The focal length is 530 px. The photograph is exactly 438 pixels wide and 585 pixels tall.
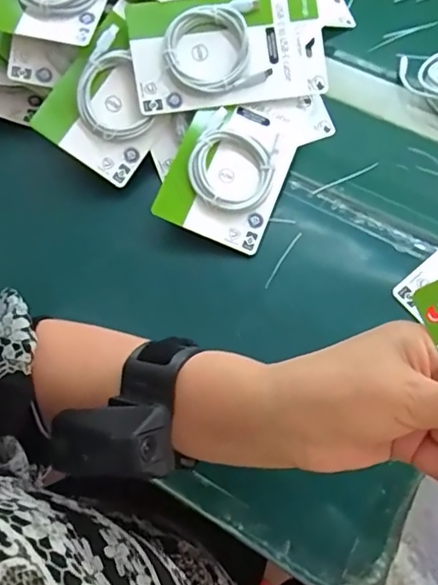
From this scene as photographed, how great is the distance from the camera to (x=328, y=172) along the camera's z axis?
506mm

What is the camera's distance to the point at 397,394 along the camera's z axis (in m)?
0.237

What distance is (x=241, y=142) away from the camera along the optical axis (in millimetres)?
500

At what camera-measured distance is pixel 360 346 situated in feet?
0.857

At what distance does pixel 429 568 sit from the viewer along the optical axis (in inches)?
14.29

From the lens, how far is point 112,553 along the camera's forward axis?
274mm

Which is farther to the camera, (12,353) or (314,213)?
(314,213)

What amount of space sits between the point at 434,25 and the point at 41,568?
0.645m

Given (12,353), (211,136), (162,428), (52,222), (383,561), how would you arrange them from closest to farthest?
(162,428) < (12,353) < (383,561) < (211,136) < (52,222)

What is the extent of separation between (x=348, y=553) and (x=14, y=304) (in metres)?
0.284

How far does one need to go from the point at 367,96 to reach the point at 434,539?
0.410 meters

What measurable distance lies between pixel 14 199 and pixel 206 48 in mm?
252

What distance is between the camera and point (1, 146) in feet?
1.801

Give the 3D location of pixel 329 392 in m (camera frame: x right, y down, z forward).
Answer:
(0.051, 0.046, 0.241)

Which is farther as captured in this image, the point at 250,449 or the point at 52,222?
the point at 52,222

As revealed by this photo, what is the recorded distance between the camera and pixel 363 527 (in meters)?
0.379

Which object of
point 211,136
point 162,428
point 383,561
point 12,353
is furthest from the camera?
point 211,136

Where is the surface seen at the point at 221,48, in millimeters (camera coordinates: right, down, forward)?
(3, -232, 498)

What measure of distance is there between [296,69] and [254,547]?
1.379 feet

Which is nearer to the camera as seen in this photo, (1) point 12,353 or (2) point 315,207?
(1) point 12,353

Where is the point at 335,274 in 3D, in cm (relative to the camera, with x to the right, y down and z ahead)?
(10.3, -1.6, 46.3)

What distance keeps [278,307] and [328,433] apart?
21.7 centimetres

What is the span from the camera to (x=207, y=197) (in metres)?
0.474
